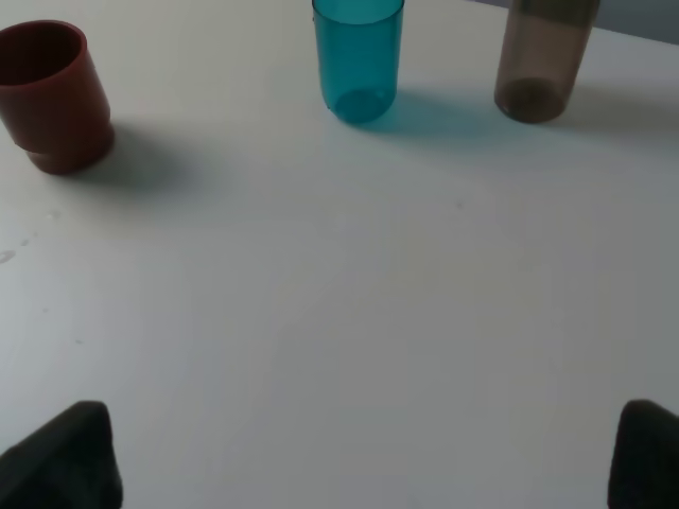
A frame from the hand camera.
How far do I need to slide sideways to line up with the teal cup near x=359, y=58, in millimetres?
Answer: right by 18
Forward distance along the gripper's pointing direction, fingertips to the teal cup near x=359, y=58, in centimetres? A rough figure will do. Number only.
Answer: 32
